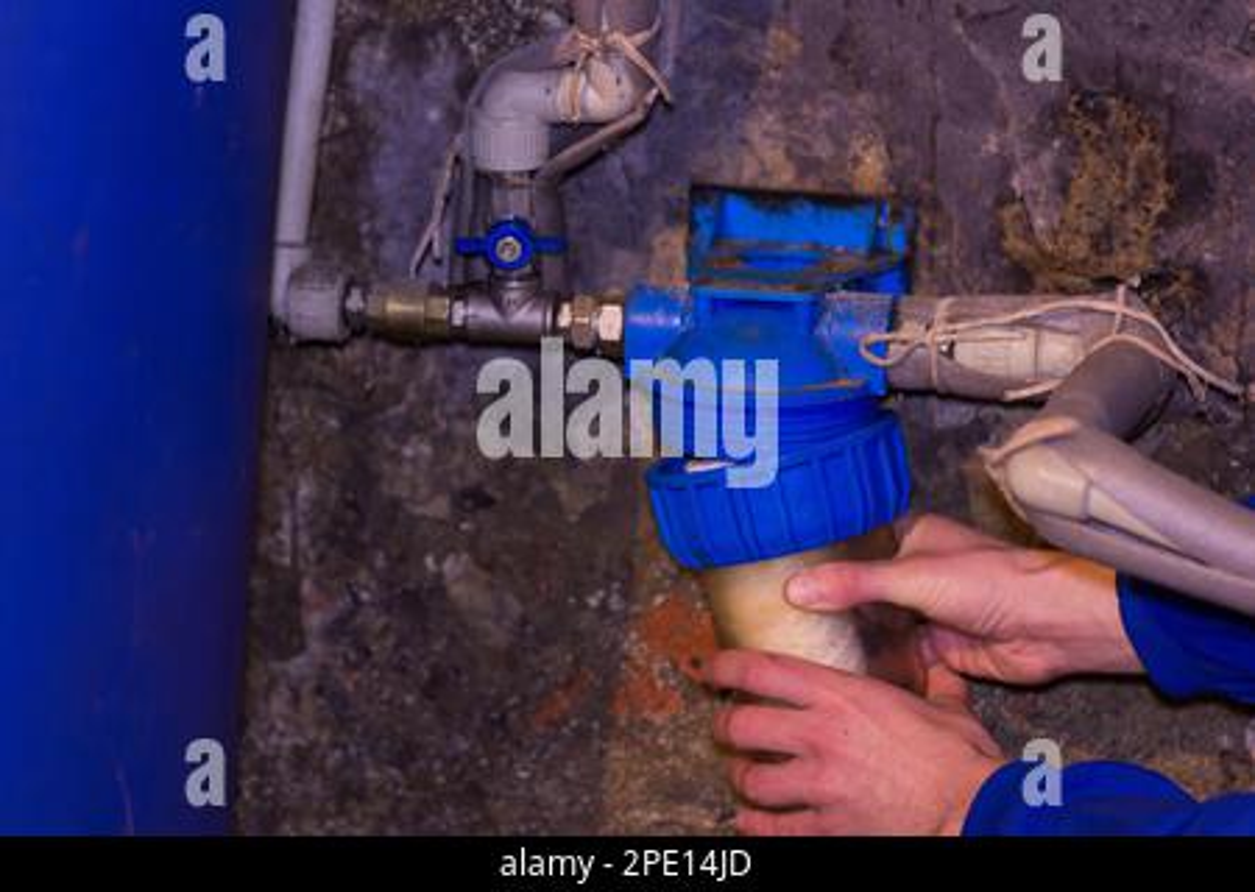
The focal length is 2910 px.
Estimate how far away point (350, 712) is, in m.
1.649
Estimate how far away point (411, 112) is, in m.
1.572
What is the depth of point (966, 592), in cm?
147.3
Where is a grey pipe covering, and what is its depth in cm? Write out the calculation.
Position in the image: (988, 310)
Edge pixels: (891, 369), (1144, 327)
Apparent size = sqrt((1144 - 891)**2 + (369 - 327)**2) = 256 px
True size ~ 12.9 cm
Distance = focal length * true size / apparent size = 2910 * 12.9 / 256 = 146.6 cm
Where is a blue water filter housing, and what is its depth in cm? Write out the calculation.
Position in the image: (818, 358)
Edge pixels: (768, 558), (796, 196)
Apparent size = sqrt((796 - 768)**2 + (558 - 196)**2) = 363 px
True size ~ 18.1 cm
Distance = focal length * true size / apparent size = 2910 * 18.1 / 363 = 145.1 cm
